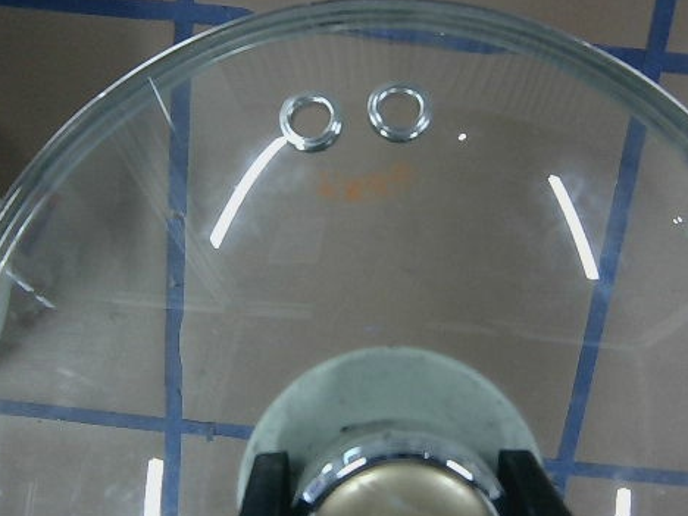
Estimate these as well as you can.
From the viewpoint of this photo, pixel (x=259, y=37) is 18.6 cm away.
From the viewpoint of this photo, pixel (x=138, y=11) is 33.5 cm away.
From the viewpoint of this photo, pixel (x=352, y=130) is 25.1 cm away.
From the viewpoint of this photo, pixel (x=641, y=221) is 32.4 cm away.
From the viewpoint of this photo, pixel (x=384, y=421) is 14.9 cm away.
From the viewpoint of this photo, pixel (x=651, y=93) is 17.9 cm away.
